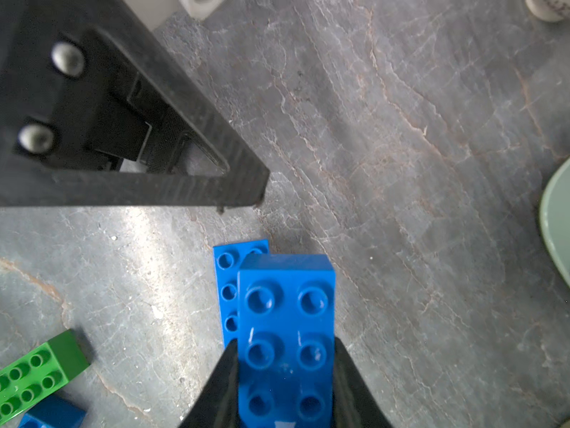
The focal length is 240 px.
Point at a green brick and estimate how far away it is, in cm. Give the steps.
Location: (40, 373)
Endpoints: (14, 361), (39, 401)
Size in pixels = √((39 − 14)² + (401 − 361)²) = 47 px
True size ≈ 3.1 cm
Depth = focal length × true size / size in pixels = 240 × 3.1 / 47 = 15.8 cm
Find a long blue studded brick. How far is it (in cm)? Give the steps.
Location: (287, 286)
Endpoints: (238, 340), (334, 342)
Size in pixels = √((334 − 238)² + (342 − 340)²) = 96 px
True size ≈ 3.1 cm
Depth = focal length × true size / size in pixels = 240 × 3.1 / 96 = 7.8 cm
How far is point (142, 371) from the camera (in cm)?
18.7
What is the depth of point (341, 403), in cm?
6.8
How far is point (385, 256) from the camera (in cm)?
19.6
